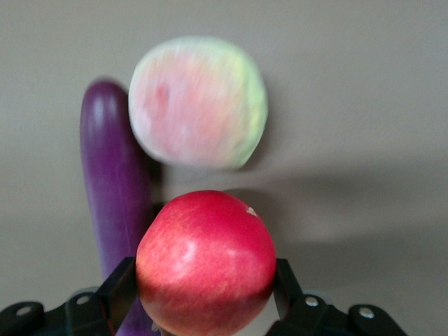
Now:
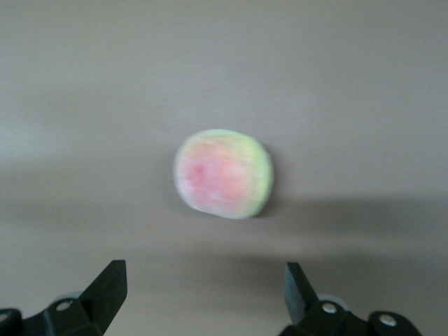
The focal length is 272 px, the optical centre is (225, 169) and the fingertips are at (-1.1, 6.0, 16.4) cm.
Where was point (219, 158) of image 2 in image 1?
[191, 73]
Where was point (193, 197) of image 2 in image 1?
[151, 135]
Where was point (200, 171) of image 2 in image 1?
[162, 94]
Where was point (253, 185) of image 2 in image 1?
[245, 114]
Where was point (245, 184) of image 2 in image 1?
[232, 111]
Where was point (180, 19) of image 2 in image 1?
out of view
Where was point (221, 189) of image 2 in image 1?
[194, 120]
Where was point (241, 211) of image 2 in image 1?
[225, 153]
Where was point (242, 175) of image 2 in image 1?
[228, 98]
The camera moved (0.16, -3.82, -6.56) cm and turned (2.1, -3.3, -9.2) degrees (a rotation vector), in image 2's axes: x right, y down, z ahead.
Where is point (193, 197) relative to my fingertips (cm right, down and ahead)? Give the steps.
In image 1: (151, 135)
Lens distortion: small
Without the rotation = (151, 135) rotated by (-2.1, 3.3, 9.2) degrees = (173, 135)
Disparity in y = 135 − 197 = -62 px
Pixels from centre = 135 − 169 = -34 px
Depth = (focal length × move down − pixels from centre × move ahead) / disparity = (272 × (-3.82) − (-34) × (-6.56)) / (-62) = (-1039.04 − 223.04) / (-62) = -1262.08 / (-62) = 20.4 cm
Right of the camera = (x − centre x) × depth / focal length = (193 − 225) × 20.4 / 272 = -2.4 cm
Down from the camera = (y − centre y) × depth / focal length = (197 − 169) × 20.4 / 272 = 2.1 cm
Offset = (right, down, depth) − fingertips = (-2.4, 2.1, 20.4) − (-1.1, 6.0, 16.4) = (-1.3, -3.9, 4.0) cm
Between the fingers? no
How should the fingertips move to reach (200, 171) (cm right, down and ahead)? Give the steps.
In image 1: (162, 94)
Lens distortion: small
Without the rotation = (162, 94) rotated by (-2.1, 3.3, 9.2) degrees = (190, 98)
Disparity in y = 98 − 171 = -73 px
Pixels from centre = 98 − 169 = -71 px
Depth = (focal length × move down − pixels from centre × move ahead) / disparity = (272 × (-3.82) − (-71) × (-6.56)) / (-73) = (-1039.04 − 465.76) / (-73) = -1504.8 / (-73) = 20.6 cm
Right of the camera = (x − centre x) × depth / focal length = (200 − 225) × 20.6 / 272 = -1.9 cm
Down from the camera = (y − centre y) × depth / focal length = (171 − 169) × 20.6 / 272 = 0.2 cm
Offset = (right, down, depth) − fingertips = (-1.9, 0.2, 20.6) − (-1.1, 6.0, 16.4) = (-0.8, -5.8, 4.2) cm
Between the fingers? no
